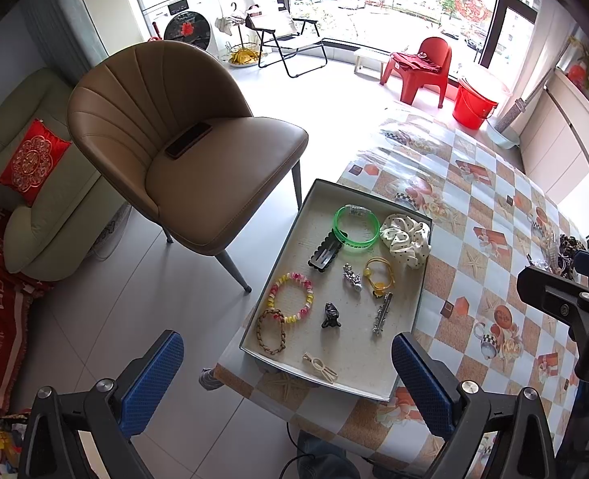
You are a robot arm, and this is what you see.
The spot at (459, 393) to the spot at (149, 288), how far? Answer in centimetres. 115.9
Which is nearer to us in this shot, the spot at (309, 250) or the spot at (162, 251)? spot at (309, 250)
Quick one: depth of the spot at (333, 160)? Answer in centimetres. 125.5
